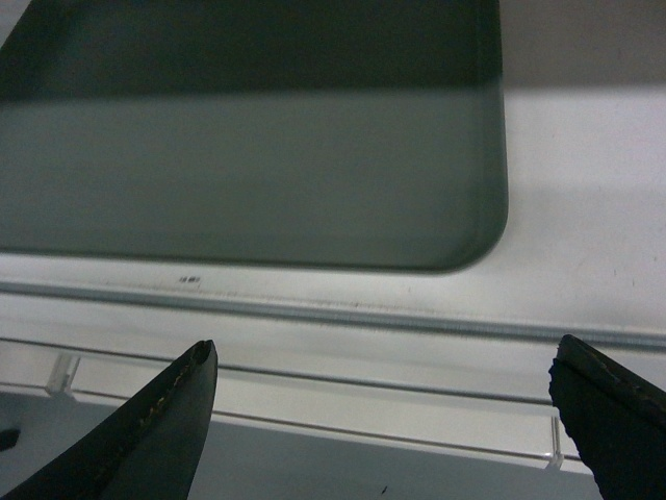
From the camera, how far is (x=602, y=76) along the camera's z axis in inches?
8.95

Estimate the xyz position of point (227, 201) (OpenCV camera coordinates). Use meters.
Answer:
(-0.064, -0.031, 0.234)

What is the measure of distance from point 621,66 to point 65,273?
1.085 feet

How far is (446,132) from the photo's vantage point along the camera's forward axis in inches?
8.91

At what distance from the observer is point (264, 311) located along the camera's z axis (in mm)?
206

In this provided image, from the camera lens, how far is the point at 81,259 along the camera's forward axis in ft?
0.77

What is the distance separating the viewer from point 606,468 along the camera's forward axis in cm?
8.1

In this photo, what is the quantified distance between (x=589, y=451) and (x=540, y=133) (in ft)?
0.58

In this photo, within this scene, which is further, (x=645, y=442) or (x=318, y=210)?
(x=318, y=210)

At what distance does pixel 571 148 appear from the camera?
0.21 m

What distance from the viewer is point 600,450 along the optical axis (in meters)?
0.08

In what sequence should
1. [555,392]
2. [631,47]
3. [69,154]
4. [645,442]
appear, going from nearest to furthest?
[645,442] < [555,392] < [631,47] < [69,154]

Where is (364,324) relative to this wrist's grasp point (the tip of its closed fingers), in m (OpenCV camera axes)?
(0.002, 0.009, 0.094)

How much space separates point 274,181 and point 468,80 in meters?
0.13

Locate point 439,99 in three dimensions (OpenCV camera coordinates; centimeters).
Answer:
(5.6, -9.0, 23.7)

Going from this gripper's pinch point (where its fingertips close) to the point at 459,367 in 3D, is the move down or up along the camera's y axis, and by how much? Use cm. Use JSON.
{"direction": "down", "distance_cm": 2.7}

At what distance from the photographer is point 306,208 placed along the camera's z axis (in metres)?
0.22

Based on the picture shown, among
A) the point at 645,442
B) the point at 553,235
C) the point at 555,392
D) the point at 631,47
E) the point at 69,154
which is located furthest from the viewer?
the point at 69,154

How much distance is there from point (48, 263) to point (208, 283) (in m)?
0.10

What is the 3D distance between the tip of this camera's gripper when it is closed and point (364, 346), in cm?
9.6

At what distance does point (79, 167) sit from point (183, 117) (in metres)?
0.07

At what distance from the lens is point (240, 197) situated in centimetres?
23.4

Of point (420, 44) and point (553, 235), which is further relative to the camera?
point (420, 44)

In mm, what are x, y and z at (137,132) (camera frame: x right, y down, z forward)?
(-134, -82, 273)

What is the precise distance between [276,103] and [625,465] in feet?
0.81

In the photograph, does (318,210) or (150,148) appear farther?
(150,148)

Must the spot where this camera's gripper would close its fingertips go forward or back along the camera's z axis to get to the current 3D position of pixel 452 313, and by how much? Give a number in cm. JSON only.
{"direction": "forward", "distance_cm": 8.6}
